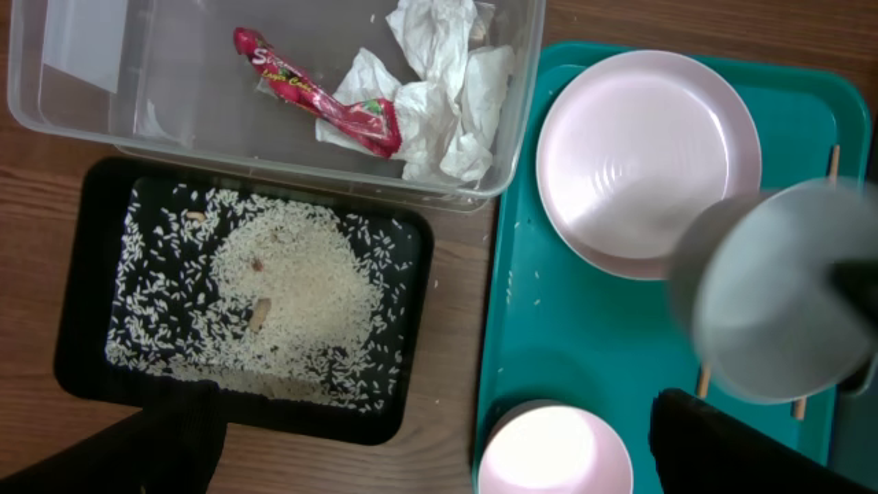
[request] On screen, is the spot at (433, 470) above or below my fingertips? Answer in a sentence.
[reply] In the photo, the spot at (433, 470) is below the fingertips.
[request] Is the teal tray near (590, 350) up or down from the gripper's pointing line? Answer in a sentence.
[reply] In the gripper's own frame, the vertical direction toward the teal tray near (590, 350) is down.
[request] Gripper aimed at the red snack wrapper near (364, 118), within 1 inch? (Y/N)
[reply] N
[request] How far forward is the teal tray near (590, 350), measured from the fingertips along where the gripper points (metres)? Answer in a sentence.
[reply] The gripper's remaining advance to be level with the teal tray near (590, 350) is 0.236 metres.
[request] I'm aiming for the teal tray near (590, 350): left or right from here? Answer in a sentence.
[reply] The teal tray near (590, 350) lies to the gripper's right.
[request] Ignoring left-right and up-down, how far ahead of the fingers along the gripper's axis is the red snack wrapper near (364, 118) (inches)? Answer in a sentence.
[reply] The forward offset of the red snack wrapper near (364, 118) from the gripper's fingertips along the approach axis is 11.1 inches.
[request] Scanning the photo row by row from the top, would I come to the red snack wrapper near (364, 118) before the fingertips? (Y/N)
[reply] Y.
